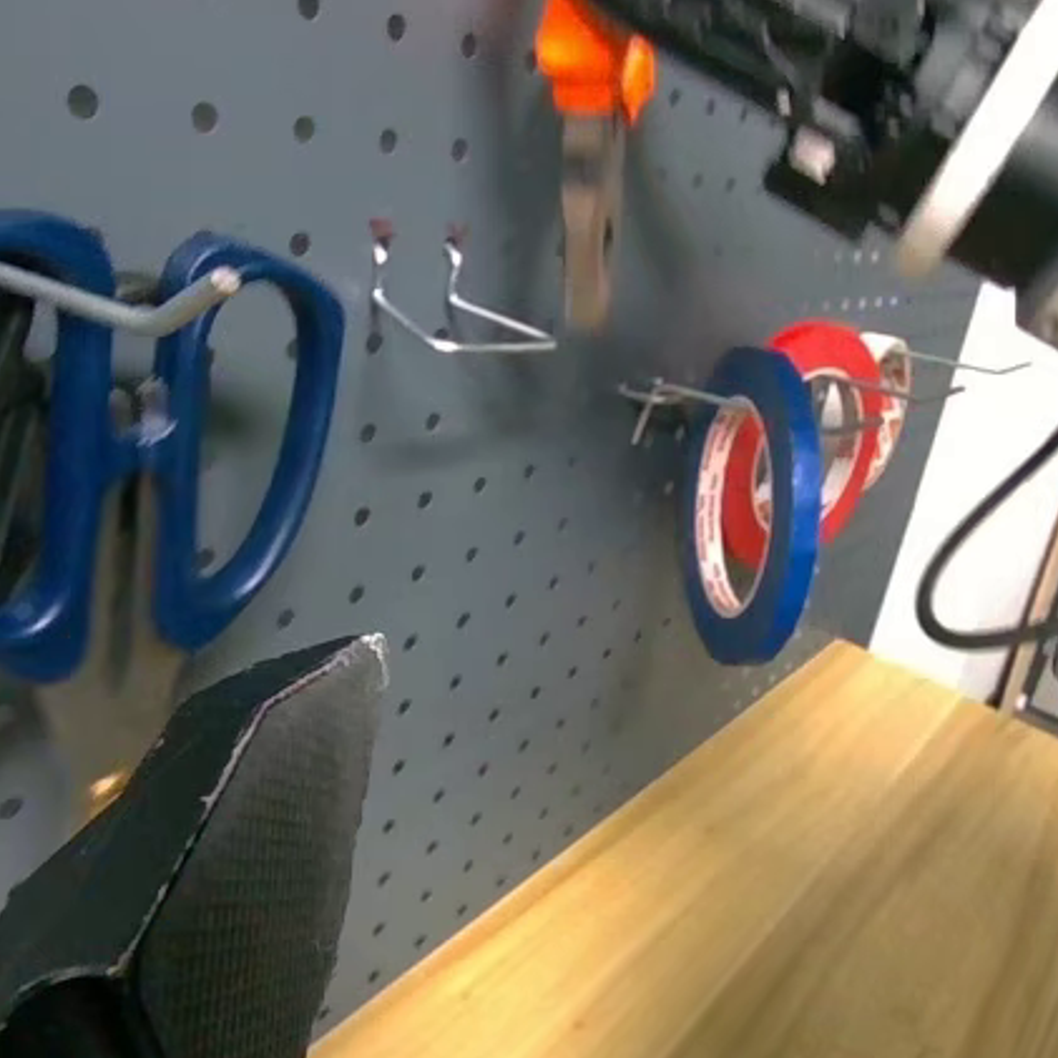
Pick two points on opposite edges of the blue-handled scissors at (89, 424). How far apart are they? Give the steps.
Actual size ≈ 7.2 cm
Edges: (89, 232), (89, 639)
Size in pixels = 639 − 232 = 407 px
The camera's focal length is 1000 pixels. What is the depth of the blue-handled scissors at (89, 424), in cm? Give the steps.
Depth = focal length × actual size ÷ size in pixels = 1000 × 7.2 ÷ 407 = 17.7 cm
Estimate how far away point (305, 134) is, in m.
0.213
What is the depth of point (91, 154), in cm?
17.7
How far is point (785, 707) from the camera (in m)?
0.611
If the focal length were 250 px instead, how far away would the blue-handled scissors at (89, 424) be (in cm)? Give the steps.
Depth = focal length × actual size ÷ size in pixels = 250 × 7.2 ÷ 407 = 4.4 cm
